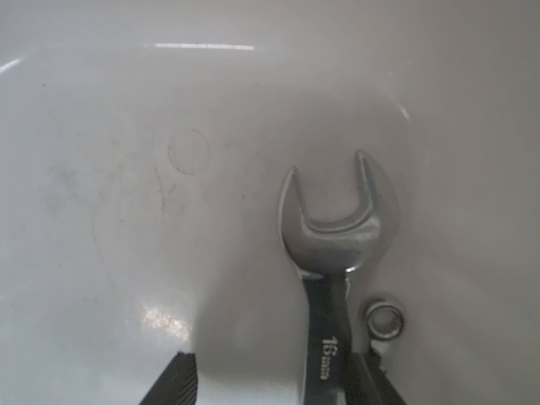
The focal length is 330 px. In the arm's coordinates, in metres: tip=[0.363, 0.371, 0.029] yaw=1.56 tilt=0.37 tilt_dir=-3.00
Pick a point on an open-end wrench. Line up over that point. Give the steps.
Open-end wrench: at (326, 316)
Spot straight below the gripper: (277, 346)
Error right in the picture ≈ 0.014 m
Error up in the picture ≈ 0.012 m
Picture right, in the arm's axes = (cos(yaw), sin(yaw)) = (cos(1.56), sin(1.56)) = (0.011, 1.000)
Picture up, in the arm's axes = (-sin(yaw), cos(yaw)) = (-1.000, 0.011)
Move = error right * picture right + error up * picture up = 0.014 * (0.011, 1.000) + 0.012 * (-1.000, 0.011) = (-0.012, 0.014) m
New position = tip + move = (0.363, 0.371) + (-0.012, 0.014) = (0.351, 0.385) m
Length of the move = sqrt((-0.012)^2 + 0.014^2) = 0.018 m
Already lined up (within 0.02 m)? 0.018 < 0.02, so yes
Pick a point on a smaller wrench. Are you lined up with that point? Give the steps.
Smaller wrench: at (385, 322)
Spot straight below the gripper: (277, 346)
Error right in the picture ≈ 0.033 m
Error up in the picture ≈ 0.007 m
Picture right, in the arm's axes = (cos(yaw), sin(yaw)) = (cos(1.56), sin(1.56)) = (0.011, 1.000)
Picture up, in the arm's axes = (-sin(yaw), cos(yaw)) = (-1.000, 0.011)
Move = error right * picture right + error up * picture up = 0.033 * (0.011, 1.000) + 0.007 * (-1.000, 0.011) = (-0.007, 0.033) m
New position = tip + move = (0.363, 0.371) + (-0.007, 0.033) = (0.356, 0.404) m
Length of the move = sqrt((-0.007)^2 + 0.033^2) = 0.034 m
Lined up (within 0.02 m)? 0.034 >= 0.02, so no
